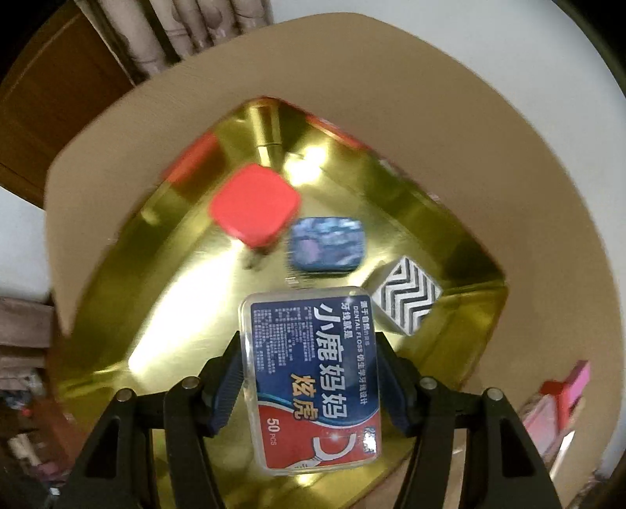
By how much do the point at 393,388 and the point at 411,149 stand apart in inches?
8.90

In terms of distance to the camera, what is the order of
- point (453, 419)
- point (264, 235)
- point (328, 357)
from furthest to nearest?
point (264, 235), point (328, 357), point (453, 419)

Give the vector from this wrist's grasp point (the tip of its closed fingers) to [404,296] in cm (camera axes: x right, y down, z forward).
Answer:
(6.2, -1.8, 2.1)

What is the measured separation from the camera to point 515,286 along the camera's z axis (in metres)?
0.175

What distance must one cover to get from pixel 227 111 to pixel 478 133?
312mm

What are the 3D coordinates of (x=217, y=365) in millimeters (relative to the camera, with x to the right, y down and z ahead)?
(-34, 36, 81)

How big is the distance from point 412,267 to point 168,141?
269 mm

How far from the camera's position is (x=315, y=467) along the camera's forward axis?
0.249 ft

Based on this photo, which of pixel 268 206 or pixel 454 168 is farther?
pixel 454 168

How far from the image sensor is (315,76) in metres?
0.242

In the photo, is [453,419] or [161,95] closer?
[453,419]

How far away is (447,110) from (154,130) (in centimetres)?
36.9

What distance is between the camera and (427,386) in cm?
6.8

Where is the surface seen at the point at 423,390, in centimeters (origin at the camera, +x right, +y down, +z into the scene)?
(3.9, 4.1, 6.7)

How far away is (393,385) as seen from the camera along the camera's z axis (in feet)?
0.249

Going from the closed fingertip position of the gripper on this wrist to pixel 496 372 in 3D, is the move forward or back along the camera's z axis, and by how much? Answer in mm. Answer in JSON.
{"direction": "forward", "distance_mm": 31}

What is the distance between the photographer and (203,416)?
2.36 inches

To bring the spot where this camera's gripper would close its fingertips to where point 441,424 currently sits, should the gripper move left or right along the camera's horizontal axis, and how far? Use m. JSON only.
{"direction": "right", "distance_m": 0.038}

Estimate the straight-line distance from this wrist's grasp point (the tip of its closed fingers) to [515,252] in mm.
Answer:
225

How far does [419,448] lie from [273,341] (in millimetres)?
65

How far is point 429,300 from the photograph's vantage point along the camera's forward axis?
14.9 centimetres

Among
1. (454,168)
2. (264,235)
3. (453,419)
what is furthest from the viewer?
(454,168)

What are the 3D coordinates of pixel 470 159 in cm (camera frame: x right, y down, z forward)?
(18.5, -12.4, 20.8)

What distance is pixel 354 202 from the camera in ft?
0.600

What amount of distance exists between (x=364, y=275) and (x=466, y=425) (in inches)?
4.97

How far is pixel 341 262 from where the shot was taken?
15.3cm
